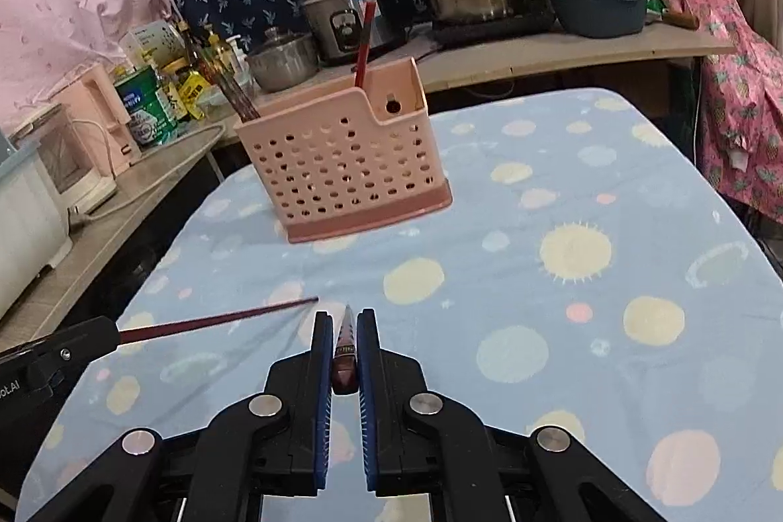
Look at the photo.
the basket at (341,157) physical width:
0.179 metres.
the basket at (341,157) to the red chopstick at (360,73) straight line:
0.083 metres.
